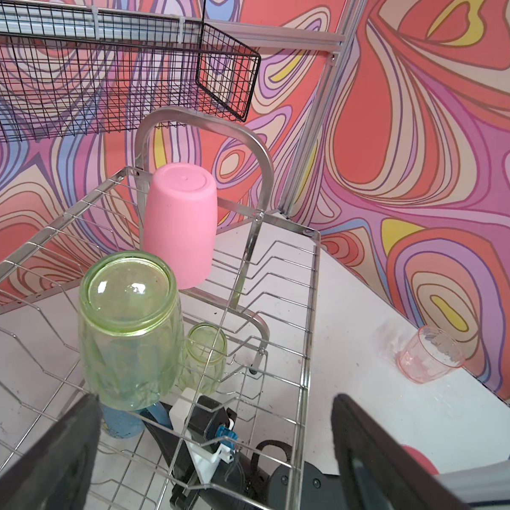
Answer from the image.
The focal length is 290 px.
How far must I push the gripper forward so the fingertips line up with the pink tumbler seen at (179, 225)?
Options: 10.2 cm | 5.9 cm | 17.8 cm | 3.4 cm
17.8 cm
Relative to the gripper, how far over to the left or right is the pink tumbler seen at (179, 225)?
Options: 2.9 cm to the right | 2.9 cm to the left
2.9 cm to the left
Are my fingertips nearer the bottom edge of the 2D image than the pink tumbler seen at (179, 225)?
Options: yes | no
yes
